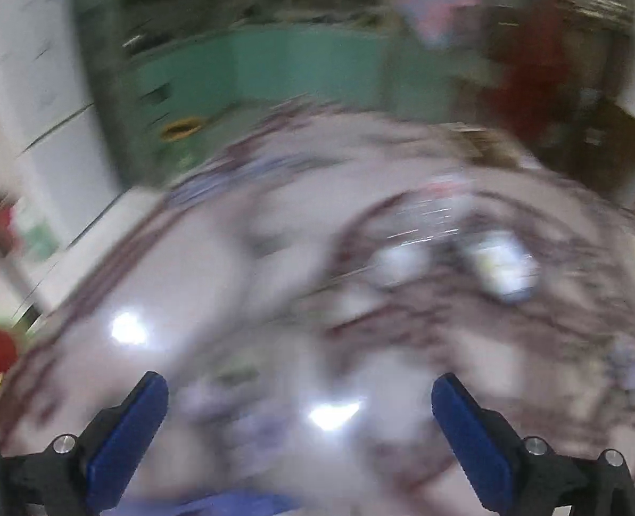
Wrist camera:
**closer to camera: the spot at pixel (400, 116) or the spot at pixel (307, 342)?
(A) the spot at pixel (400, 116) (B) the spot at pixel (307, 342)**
B

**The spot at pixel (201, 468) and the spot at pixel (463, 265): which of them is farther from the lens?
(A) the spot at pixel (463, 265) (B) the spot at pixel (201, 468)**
A

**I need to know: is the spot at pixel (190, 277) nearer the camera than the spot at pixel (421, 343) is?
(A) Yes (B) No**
B

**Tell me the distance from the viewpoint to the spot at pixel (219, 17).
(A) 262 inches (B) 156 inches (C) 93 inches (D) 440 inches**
C

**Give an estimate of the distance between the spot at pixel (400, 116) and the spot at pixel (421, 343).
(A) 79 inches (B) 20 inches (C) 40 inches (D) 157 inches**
B

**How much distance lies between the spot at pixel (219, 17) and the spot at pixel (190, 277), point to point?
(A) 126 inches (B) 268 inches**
A

